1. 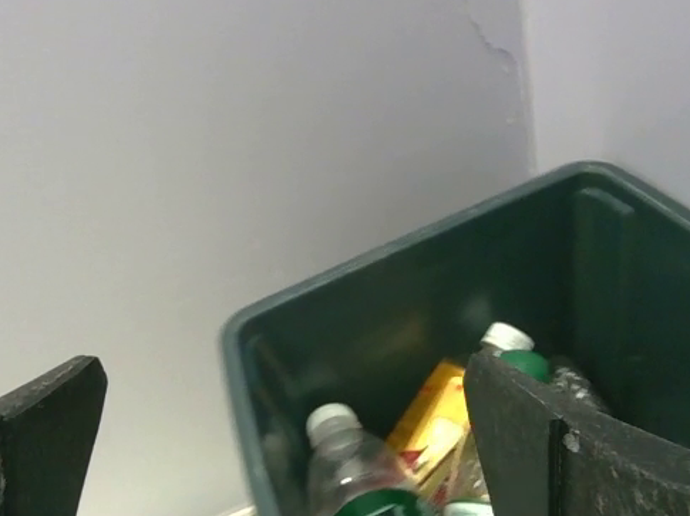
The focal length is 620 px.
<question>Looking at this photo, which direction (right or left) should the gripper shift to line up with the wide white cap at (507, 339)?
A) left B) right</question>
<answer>B</answer>
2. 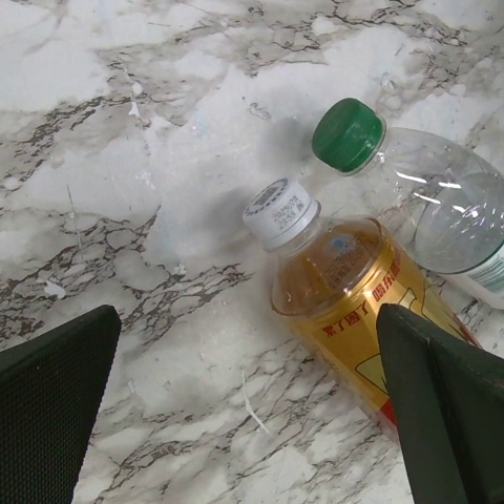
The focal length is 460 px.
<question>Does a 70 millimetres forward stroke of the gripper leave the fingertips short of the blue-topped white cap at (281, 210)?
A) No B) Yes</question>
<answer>A</answer>
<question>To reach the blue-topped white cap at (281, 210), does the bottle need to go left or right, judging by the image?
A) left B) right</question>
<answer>A</answer>
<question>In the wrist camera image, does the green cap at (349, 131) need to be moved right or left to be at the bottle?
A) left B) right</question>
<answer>B</answer>
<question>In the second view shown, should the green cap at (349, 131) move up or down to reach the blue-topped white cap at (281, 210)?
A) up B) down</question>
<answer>B</answer>
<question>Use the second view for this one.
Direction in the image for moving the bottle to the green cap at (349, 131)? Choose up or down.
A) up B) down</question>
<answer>A</answer>
